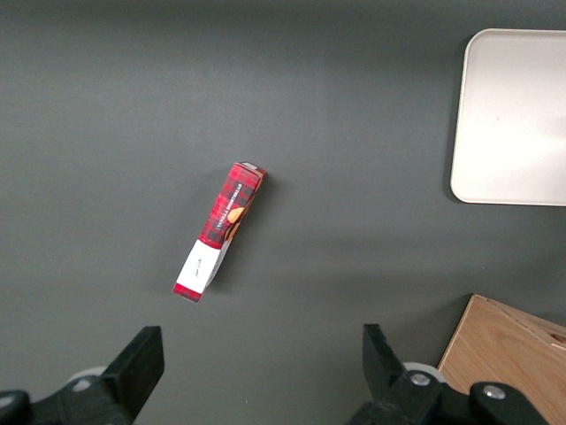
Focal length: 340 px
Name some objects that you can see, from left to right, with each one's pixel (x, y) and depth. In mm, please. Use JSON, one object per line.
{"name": "red plaid box", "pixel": [233, 201], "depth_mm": 478}
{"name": "white tray", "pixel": [510, 148], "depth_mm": 560}

